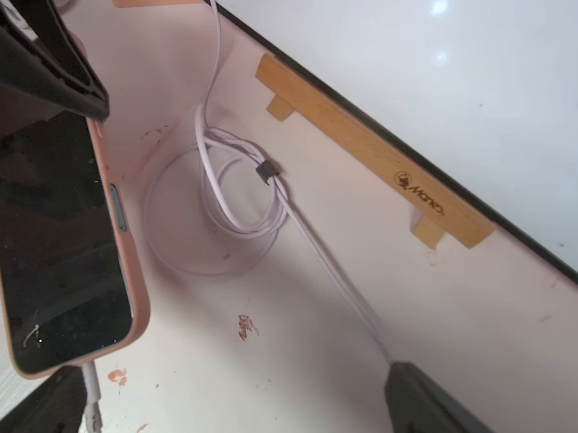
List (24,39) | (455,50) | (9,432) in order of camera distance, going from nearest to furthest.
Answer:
(9,432), (24,39), (455,50)

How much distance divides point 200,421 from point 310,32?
264mm

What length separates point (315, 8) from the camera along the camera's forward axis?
234mm

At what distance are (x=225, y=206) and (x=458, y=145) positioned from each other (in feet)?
0.541

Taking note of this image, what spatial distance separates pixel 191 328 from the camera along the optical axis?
0.228 m

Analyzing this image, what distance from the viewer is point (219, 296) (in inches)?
9.39

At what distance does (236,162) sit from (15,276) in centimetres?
18.6

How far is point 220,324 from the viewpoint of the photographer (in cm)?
23.2

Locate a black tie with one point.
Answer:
(267, 172)

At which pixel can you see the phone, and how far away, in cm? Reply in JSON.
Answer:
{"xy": [54, 226], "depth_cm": 12.9}

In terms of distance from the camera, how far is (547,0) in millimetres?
181

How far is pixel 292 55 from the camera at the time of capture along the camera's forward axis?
0.256 metres

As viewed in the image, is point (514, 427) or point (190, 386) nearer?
point (190, 386)

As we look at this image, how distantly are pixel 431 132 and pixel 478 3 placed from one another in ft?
0.227

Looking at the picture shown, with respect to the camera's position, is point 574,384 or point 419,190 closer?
point 419,190

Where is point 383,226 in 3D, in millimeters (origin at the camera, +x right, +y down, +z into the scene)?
(72, 7, 279)

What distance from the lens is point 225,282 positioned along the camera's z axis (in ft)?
0.797

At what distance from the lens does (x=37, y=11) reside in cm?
11.4

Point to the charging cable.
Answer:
[218, 35]

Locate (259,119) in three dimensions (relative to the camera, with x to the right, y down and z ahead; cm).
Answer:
(-2.9, -8.5, 30.2)
